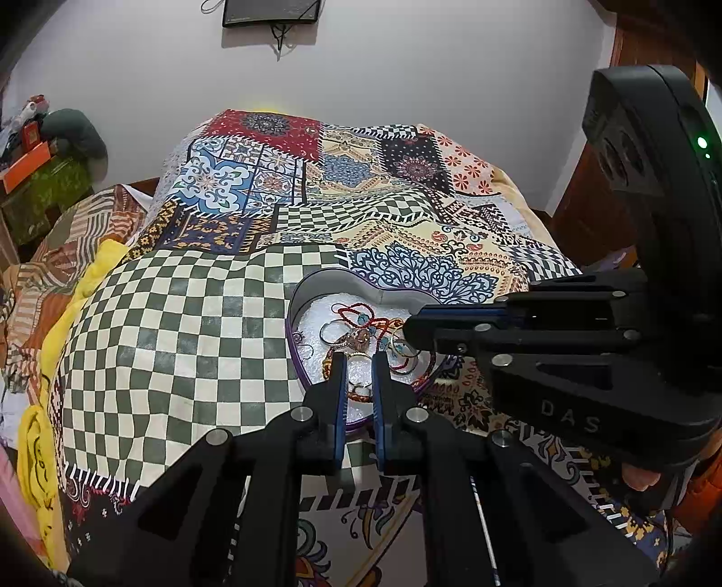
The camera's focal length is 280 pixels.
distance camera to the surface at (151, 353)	13.4cm
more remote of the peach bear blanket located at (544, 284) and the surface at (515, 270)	not visible
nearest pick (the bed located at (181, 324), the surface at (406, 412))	the surface at (406, 412)
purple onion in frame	NO
